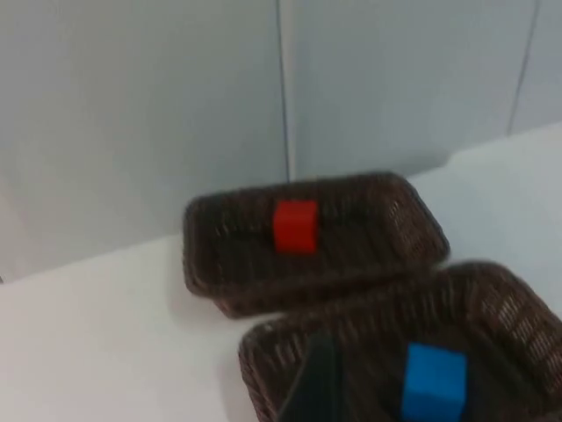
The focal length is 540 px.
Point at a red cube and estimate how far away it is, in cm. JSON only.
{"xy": [296, 225], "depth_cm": 64.7}
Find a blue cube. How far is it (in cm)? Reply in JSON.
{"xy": [432, 382], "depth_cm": 46.2}
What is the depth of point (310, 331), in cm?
53.6
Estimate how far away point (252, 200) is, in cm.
69.9
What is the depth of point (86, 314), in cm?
63.6
